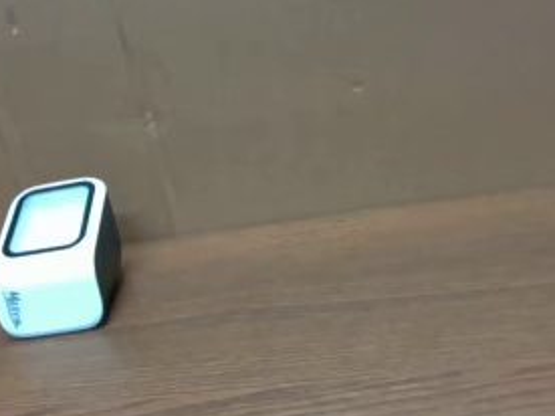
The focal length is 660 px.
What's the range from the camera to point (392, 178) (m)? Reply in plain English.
From the look of it, point (392, 178) is 0.626 m from the camera.
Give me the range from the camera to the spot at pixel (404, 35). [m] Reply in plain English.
The estimated depth of the spot at pixel (404, 35) from the camera is 0.580 m.
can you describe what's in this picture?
a small white and dark block-like object with rounded corners and some dark writing sits at the left on a brown wood-grain surface, in front of a plain brownish-grey wall.
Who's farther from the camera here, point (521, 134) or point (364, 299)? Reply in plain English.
Between point (521, 134) and point (364, 299), the one lying at greater depth is point (521, 134).
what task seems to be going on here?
unclear, maybe reaching for an object
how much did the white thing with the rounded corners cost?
the photo doesn't show its price, so i can't tell.
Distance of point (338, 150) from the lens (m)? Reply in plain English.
Point (338, 150) has a depth from the camera of 0.620 m.
